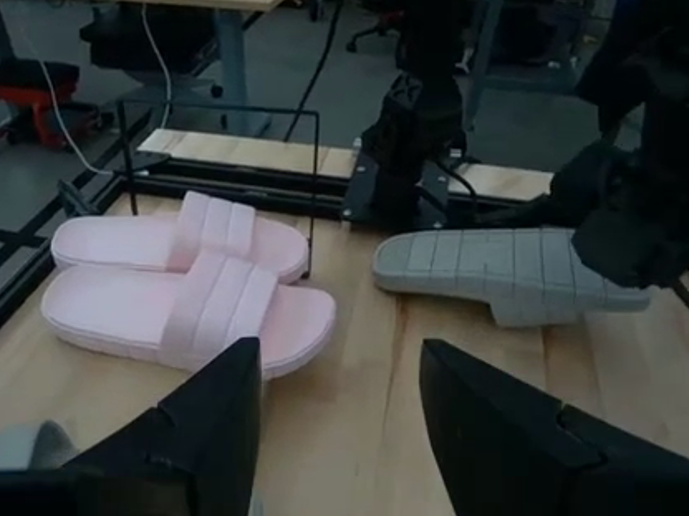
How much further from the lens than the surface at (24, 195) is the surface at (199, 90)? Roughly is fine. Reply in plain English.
Close to 26 inches.
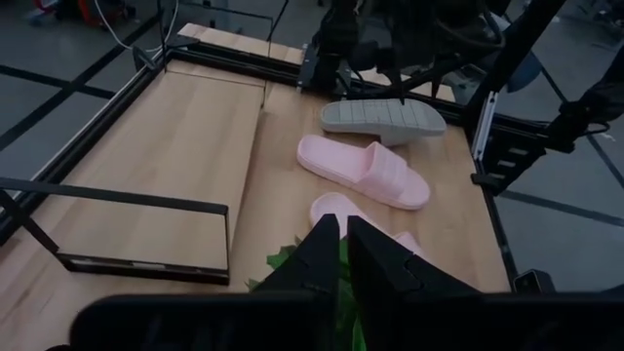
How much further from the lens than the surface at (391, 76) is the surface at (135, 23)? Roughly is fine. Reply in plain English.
Close to 79 inches.
